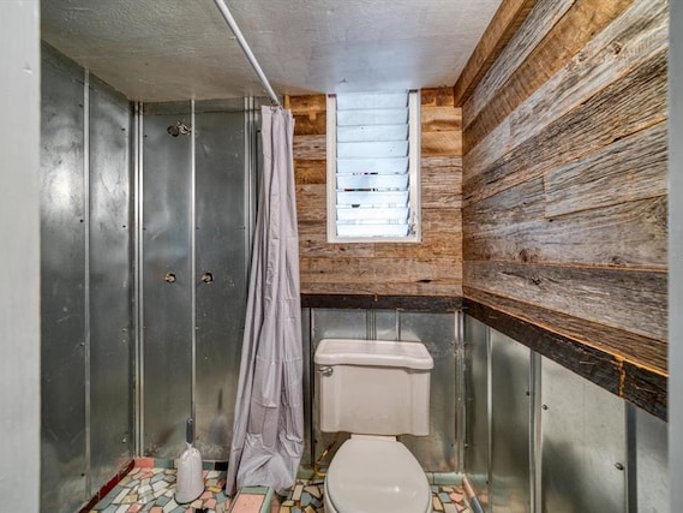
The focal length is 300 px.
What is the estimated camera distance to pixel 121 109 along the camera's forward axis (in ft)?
5.22

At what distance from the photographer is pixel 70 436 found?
1.34 m

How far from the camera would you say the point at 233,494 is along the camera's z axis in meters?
1.43

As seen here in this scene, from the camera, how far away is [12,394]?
0.28m

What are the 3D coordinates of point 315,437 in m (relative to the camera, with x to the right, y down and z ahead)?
(-0.14, 0.95, 1.57)

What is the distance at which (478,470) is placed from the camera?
4.50 ft

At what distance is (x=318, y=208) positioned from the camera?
160 cm

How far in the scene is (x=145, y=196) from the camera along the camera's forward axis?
5.41 feet

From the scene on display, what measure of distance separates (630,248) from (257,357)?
1362 mm

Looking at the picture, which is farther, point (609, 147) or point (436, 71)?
point (436, 71)

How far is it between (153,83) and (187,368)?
1481mm

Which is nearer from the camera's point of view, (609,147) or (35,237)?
(35,237)

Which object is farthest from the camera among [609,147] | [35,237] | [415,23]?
[415,23]

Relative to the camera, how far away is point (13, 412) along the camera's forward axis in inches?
11.0

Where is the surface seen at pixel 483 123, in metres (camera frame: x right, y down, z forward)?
(0.60, -0.57, 1.29)

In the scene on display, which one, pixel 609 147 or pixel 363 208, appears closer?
pixel 609 147

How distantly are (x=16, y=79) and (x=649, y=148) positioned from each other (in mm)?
947

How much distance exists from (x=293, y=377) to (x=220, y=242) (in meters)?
0.81

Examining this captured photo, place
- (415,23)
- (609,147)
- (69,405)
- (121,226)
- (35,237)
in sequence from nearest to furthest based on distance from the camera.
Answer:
(35,237) → (609,147) → (415,23) → (69,405) → (121,226)

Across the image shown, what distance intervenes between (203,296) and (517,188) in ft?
5.12

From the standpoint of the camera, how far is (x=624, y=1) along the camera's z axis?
2.08 ft

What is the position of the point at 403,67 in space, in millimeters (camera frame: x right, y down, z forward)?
(283, -855, 1369)

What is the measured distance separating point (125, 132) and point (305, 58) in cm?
107
